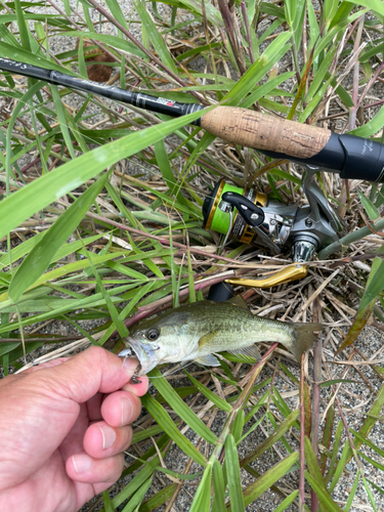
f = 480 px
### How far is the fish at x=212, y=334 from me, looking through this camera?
~384 mm

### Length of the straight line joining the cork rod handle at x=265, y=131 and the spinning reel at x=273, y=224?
~107 mm

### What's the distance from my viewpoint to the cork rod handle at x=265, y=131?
~356 mm

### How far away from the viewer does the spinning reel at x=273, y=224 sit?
~439 mm

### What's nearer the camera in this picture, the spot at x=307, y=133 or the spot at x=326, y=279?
the spot at x=307, y=133

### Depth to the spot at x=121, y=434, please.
~382 mm

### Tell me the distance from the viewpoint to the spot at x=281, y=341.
~419 mm

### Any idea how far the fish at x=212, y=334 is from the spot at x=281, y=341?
~72 mm

